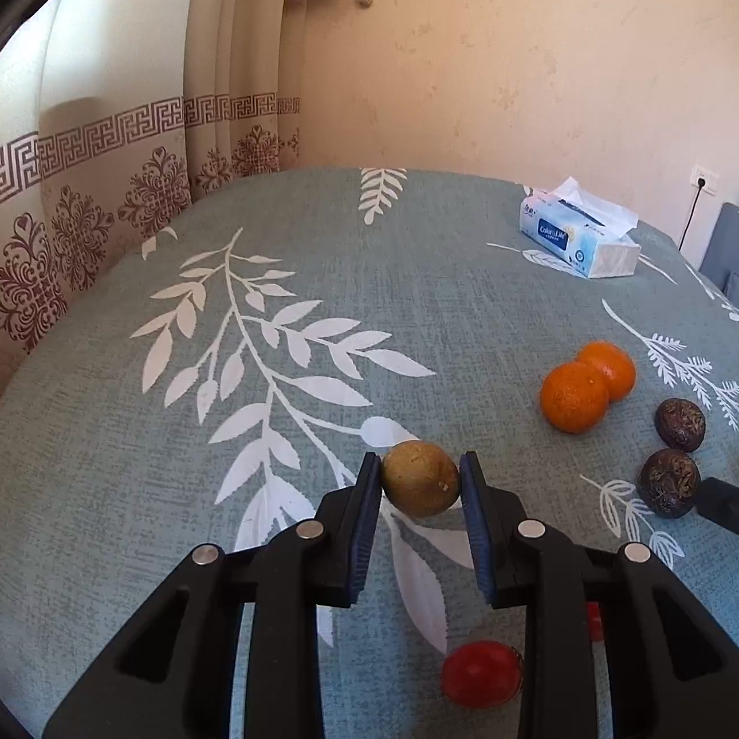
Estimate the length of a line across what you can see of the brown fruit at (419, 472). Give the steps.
Actual size: about 2.6 cm
Edges: (419, 440), (419, 517)
Size in pixels = 517 - 440 = 77 px
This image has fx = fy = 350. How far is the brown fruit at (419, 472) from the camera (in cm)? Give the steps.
Distance from the camera = focal length * actual size / size in pixels = 350 * 2.6 / 77 = 11.8 cm
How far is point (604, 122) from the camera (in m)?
0.842
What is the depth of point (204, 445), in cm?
15.0
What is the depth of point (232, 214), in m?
0.347
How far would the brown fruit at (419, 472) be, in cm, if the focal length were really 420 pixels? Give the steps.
Distance from the camera = focal length * actual size / size in pixels = 420 * 2.6 / 77 = 14.2 cm
